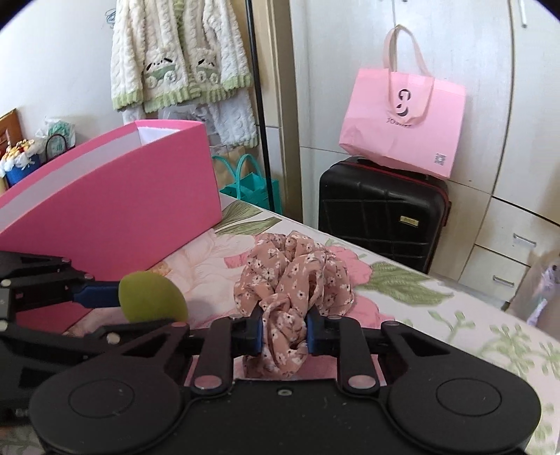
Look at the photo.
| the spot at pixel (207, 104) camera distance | 1088 millimetres. |
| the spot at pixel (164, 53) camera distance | 660 millimetres. |
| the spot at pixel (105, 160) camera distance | 304 millimetres. |
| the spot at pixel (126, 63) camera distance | 599 millimetres. |
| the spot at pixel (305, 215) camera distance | 1126 millimetres. |
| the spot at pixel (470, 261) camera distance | 755 millimetres. |
